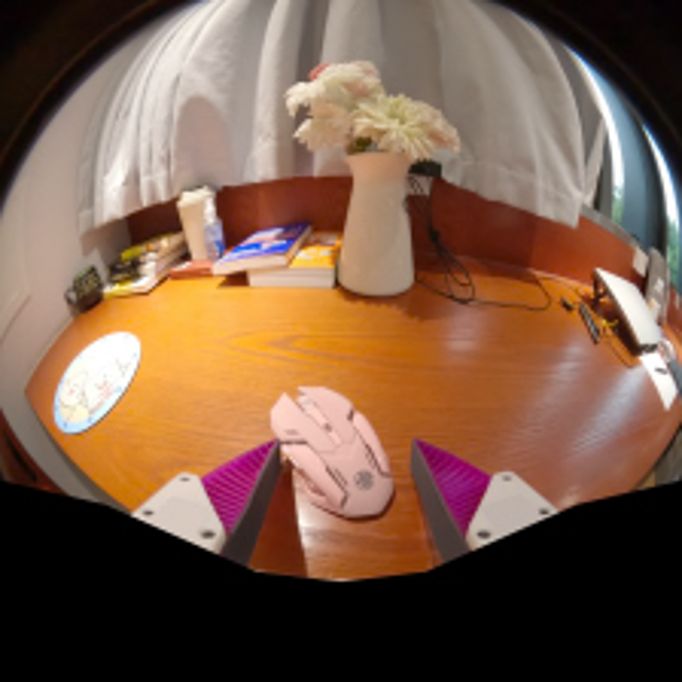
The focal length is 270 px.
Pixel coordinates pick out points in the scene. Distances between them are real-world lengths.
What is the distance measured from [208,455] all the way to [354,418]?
0.440 ft

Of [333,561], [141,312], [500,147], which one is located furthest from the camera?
[141,312]

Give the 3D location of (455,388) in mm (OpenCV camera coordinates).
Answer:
(119, 50, 258)

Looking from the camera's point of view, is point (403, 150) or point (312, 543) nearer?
point (312, 543)

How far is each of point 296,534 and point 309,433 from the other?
78 mm

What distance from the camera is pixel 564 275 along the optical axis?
1.741ft

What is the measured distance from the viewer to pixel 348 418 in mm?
186

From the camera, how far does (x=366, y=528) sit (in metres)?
0.15

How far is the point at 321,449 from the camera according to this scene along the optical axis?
16.7cm

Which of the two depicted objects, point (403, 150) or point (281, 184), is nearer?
point (403, 150)

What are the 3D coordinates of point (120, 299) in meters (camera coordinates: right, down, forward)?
(-0.522, -0.095, 0.455)

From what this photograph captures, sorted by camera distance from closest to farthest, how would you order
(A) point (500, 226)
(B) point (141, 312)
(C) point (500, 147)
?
(C) point (500, 147) < (B) point (141, 312) < (A) point (500, 226)

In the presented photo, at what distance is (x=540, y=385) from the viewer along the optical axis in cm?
25.2

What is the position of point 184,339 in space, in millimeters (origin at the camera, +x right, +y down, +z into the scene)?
(-221, -1, 328)

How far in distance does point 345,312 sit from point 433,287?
6.79 inches

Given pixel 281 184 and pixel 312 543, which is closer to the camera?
pixel 312 543

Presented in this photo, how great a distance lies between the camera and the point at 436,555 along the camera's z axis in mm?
129

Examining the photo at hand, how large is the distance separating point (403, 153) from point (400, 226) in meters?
0.11

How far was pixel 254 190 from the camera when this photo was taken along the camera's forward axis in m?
0.52

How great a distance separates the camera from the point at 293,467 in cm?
19.4

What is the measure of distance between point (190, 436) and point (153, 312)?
0.31 m

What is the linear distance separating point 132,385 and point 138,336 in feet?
0.40

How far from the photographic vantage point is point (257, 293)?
0.42 meters
